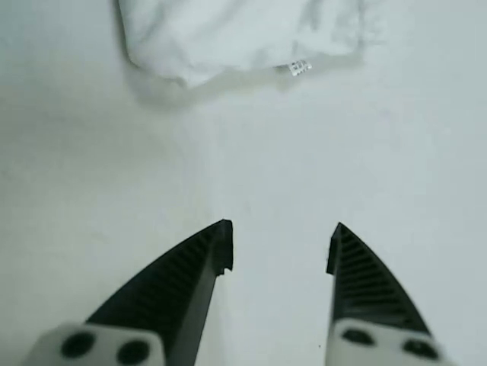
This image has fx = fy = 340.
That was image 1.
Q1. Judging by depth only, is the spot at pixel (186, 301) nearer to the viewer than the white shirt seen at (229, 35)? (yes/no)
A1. yes

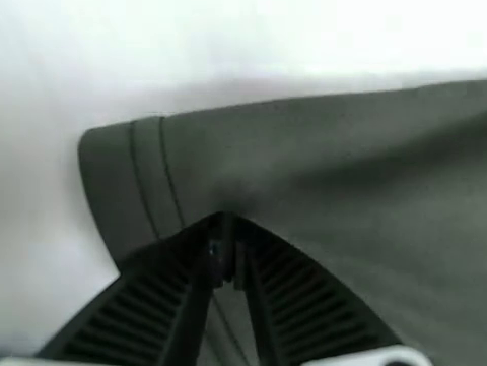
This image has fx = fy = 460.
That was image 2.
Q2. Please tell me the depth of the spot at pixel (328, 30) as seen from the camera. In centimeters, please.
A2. Measured from the camera, the spot at pixel (328, 30) is 9.8 cm away.

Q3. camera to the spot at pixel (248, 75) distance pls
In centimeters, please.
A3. The z-distance from the camera to the spot at pixel (248, 75) is 10.2 cm.

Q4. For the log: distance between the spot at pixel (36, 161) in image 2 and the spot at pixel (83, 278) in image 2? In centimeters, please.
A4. Going straight from the spot at pixel (36, 161) in image 2 to the spot at pixel (83, 278) in image 2 covers 3.5 cm.

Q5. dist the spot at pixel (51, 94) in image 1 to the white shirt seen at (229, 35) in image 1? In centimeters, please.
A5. The direct distance between the spot at pixel (51, 94) in image 1 and the white shirt seen at (229, 35) in image 1 works out to 12.0 cm.

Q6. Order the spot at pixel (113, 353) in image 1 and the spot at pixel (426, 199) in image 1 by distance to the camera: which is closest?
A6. From the camera's viewpoint, the closer of the spot at pixel (113, 353) in image 1 and the spot at pixel (426, 199) in image 1 is the spot at pixel (113, 353) in image 1.

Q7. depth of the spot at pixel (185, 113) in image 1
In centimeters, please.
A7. The spot at pixel (185, 113) in image 1 is at a depth of 22.3 cm.

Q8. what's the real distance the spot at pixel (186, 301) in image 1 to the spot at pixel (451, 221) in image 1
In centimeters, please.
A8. The distance of the spot at pixel (186, 301) in image 1 from the spot at pixel (451, 221) in image 1 is about 22.0 cm.

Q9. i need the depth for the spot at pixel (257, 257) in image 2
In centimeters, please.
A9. From the lens, the spot at pixel (257, 257) in image 2 is about 11.3 cm away.

